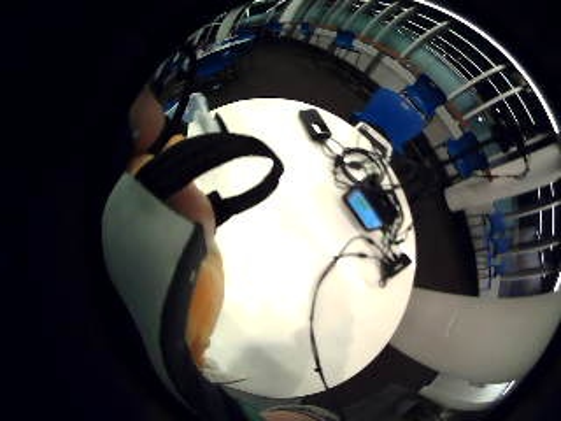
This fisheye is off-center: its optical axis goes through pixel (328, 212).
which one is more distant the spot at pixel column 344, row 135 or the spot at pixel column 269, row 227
spot at pixel column 344, row 135
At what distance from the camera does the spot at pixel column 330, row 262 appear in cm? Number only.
34.9
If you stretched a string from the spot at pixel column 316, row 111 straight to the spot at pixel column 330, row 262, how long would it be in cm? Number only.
48.9
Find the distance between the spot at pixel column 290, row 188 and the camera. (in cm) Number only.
36.1
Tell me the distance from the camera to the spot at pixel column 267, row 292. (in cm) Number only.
26.8
